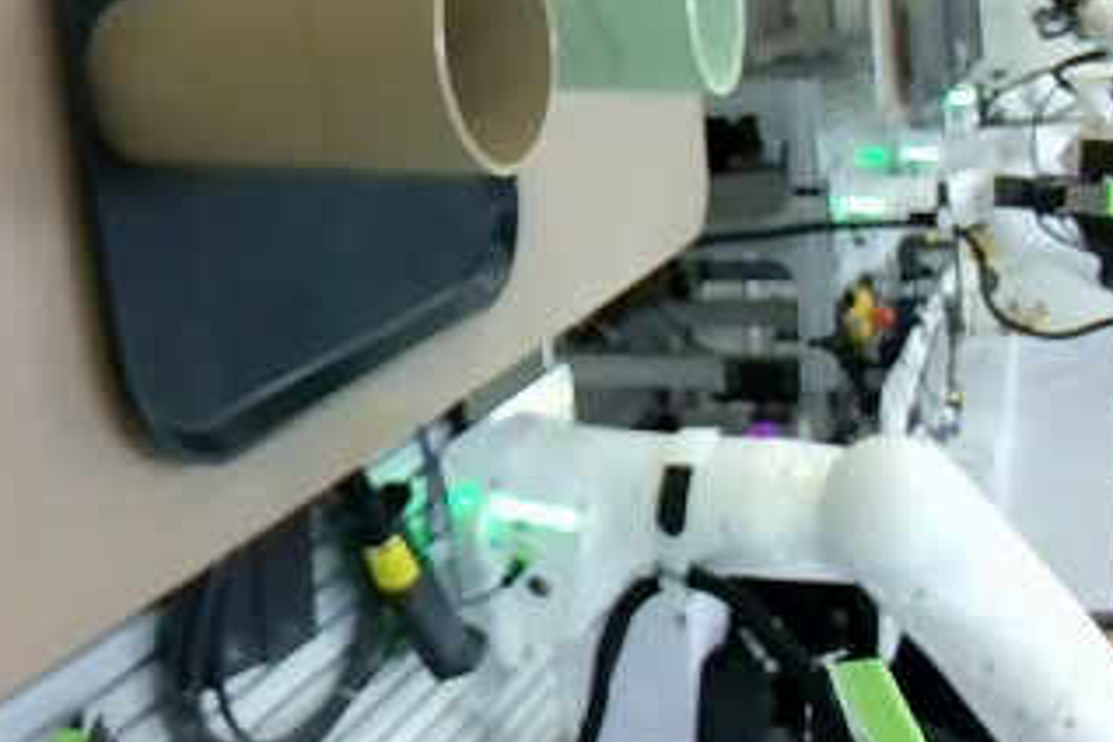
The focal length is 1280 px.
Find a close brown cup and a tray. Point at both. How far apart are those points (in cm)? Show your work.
Close brown cup: pixel (393, 50), depth ≈ 38.4 cm
Tray: pixel (253, 292), depth ≈ 55.5 cm
Difference in the image plane ≈ 10.1 cm
Depth difference = 55.5 - 38.4 = 17.1 cm
Distance = sqrt(difference in the image plane^2 + depth difference^2) = sqrt(10.1^2 + 17.1^2) = 19.9 cm
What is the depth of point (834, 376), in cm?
236.7
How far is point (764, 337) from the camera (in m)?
2.426
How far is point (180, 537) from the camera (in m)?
0.509
